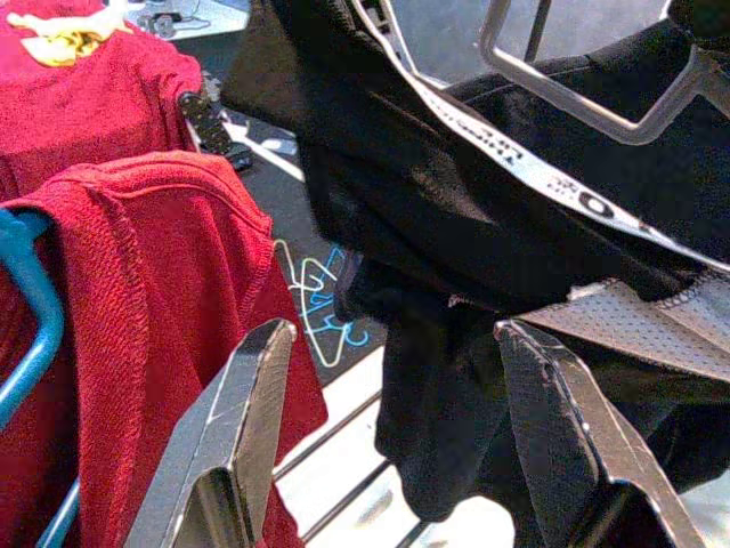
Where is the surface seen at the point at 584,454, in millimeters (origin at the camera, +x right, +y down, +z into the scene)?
(33, 28, 70)

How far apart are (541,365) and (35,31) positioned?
149.9cm

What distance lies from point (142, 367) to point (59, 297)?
3.4 centimetres

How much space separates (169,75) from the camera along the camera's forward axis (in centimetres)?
113.1

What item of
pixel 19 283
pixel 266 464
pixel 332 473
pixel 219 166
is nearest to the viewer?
pixel 266 464

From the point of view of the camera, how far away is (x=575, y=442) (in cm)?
7.3

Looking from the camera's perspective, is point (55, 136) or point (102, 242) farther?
point (55, 136)

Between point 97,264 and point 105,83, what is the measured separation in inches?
46.85

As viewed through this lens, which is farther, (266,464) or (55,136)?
(55,136)

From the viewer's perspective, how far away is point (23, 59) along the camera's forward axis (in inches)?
42.54

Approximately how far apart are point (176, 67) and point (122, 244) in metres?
1.244

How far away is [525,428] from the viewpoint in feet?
0.299

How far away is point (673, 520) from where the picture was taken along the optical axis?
62 mm

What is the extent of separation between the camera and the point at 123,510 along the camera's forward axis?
16.1 centimetres

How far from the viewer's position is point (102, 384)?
0.492ft

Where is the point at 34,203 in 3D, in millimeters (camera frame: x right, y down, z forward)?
(-100, -21, 136)

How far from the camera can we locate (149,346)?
0.166m

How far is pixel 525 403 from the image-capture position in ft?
0.303

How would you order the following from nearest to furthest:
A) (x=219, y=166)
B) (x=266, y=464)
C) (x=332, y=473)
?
(x=266, y=464) < (x=219, y=166) < (x=332, y=473)

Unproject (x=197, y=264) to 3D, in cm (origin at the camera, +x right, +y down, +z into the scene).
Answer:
(-7.6, -0.4, 20.2)

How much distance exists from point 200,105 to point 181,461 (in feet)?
3.870

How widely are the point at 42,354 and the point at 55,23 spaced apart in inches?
55.22

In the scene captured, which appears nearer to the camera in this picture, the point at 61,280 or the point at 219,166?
the point at 61,280
